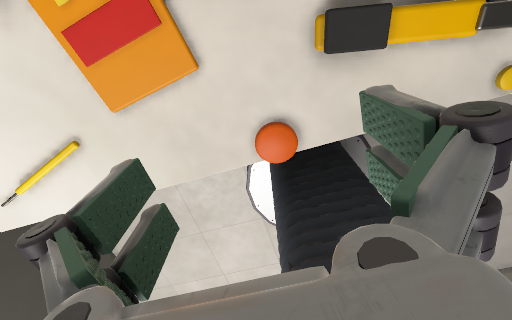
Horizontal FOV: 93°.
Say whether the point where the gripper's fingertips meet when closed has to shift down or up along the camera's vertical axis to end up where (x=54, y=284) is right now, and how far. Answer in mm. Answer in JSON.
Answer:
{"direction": "down", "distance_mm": 27}

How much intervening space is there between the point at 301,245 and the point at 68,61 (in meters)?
0.543

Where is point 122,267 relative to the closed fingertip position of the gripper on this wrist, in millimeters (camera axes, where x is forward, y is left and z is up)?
(-29, 56, -40)

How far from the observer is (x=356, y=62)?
35.7 cm

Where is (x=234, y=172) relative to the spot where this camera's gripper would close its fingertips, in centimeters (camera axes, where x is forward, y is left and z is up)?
(123.6, 12.1, -6.5)

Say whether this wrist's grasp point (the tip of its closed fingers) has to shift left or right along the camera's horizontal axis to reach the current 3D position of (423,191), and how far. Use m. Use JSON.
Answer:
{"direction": "right", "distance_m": 0.032}

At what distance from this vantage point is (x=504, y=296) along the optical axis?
0.026 meters

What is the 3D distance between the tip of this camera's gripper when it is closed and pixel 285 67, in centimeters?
27.4

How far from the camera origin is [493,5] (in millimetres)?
306

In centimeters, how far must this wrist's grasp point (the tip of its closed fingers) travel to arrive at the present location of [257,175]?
94.7

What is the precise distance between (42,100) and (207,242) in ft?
4.543

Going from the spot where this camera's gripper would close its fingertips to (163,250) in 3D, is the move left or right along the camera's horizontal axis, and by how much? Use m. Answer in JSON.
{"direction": "left", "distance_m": 0.049}

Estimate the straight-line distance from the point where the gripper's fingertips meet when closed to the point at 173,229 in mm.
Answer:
61

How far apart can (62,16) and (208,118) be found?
229 millimetres

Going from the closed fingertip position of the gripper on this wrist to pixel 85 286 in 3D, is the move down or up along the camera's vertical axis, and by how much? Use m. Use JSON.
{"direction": "down", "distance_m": 0.025}

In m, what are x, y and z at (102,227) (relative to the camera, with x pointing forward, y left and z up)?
(0.093, 0.059, -0.026)

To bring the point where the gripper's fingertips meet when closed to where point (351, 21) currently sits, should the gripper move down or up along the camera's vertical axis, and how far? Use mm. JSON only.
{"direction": "up", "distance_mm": 178}

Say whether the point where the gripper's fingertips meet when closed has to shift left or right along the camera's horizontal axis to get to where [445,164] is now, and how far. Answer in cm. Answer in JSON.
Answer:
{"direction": "right", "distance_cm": 4.0}

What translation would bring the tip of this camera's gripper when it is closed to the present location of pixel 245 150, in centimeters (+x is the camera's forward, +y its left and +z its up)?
(29.2, 1.9, 2.1)

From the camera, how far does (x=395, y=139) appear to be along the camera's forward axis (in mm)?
88
